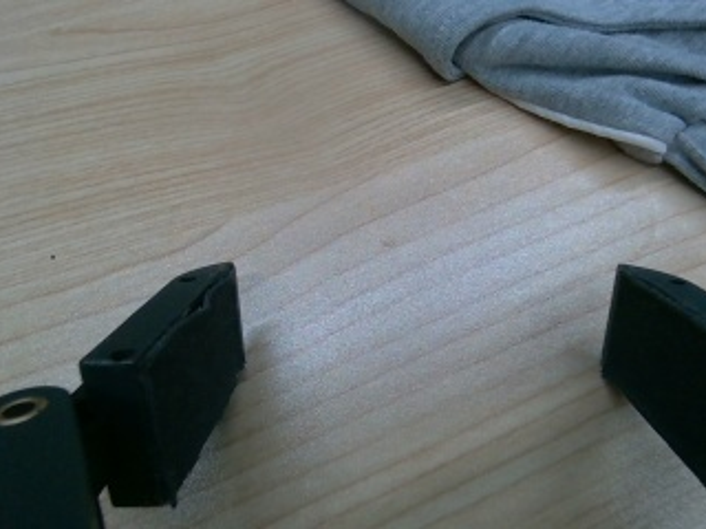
Prompt: Distance of the soft ribbed-looking jersey at (x=682, y=76) from the lens in inches?
Response: 4.7

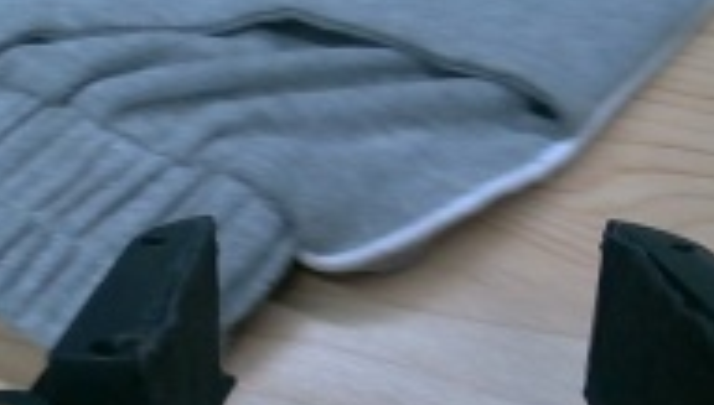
Prompt: Distance of the point at (x=239, y=191) from the lens in inches?
Response: 5.4

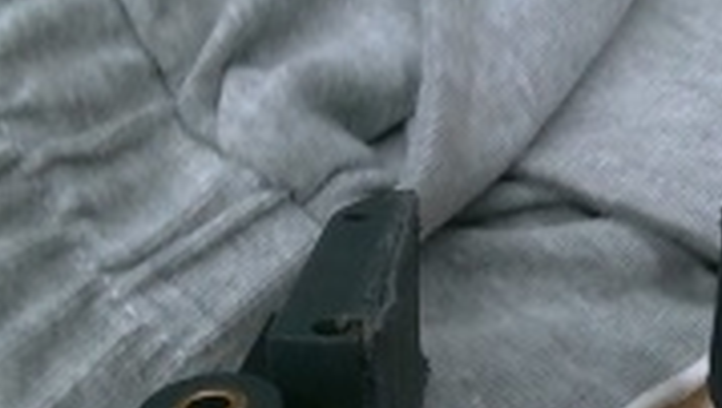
Prompt: Distance of the garment at (x=615, y=341) from the lens in inches?
Response: 4.1

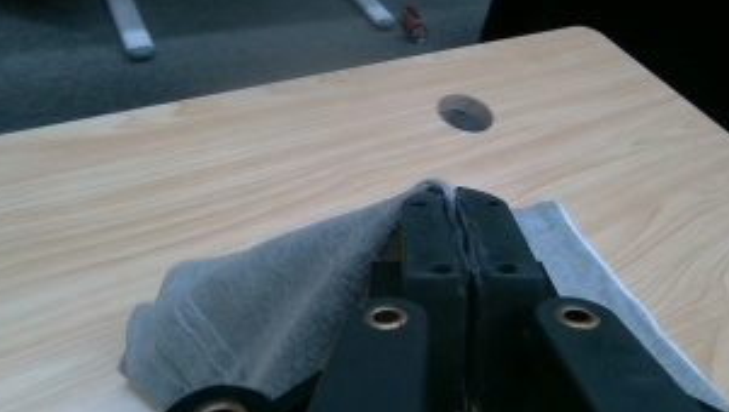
Prompt: Distance of the point at (x=398, y=301) from the lens in inches?
Response: 3.0

